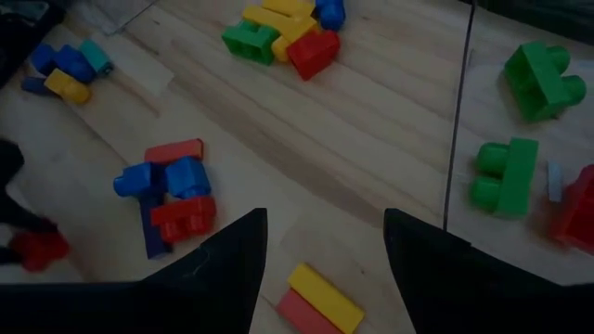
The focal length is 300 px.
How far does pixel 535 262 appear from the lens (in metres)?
0.254

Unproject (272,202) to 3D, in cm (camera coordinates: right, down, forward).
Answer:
(-3.0, 3.7, 33.2)

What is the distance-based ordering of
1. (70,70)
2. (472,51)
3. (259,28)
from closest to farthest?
(472,51) → (259,28) → (70,70)

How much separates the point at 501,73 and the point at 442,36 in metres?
0.075

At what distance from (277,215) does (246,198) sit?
0.044 m

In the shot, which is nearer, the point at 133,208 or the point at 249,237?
the point at 249,237

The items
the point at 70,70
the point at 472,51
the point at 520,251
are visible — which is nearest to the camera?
the point at 520,251

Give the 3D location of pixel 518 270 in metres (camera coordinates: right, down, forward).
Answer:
(0.046, 0.022, 0.064)

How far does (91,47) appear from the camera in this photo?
1.515 ft

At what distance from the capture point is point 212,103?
392 mm

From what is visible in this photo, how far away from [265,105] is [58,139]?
333 millimetres

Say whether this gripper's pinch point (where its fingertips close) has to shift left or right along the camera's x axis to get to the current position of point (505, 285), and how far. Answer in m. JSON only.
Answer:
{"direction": "right", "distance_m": 0.028}

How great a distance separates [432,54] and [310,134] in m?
0.161

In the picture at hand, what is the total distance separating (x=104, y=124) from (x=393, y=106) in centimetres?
39.7

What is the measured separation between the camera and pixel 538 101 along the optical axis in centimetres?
26.8

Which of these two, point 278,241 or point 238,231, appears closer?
point 238,231

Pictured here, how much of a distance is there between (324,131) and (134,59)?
0.325 metres

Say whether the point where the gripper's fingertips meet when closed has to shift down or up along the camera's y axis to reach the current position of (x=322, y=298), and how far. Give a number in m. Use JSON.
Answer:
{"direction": "down", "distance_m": 0.101}

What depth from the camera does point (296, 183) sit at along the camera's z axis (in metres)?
0.332

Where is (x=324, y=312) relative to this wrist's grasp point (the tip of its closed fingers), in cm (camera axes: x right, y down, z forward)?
(1.2, 11.2, 16.6)

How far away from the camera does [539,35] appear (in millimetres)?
308

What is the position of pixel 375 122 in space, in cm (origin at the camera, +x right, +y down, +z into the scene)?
(8.2, -5.0, 32.8)

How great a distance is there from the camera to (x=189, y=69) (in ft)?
1.375

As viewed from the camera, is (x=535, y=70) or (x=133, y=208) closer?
(x=535, y=70)

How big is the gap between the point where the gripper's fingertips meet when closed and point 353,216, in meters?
0.203

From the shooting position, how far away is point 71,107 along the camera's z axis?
18.17 inches

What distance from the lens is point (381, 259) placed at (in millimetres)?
288
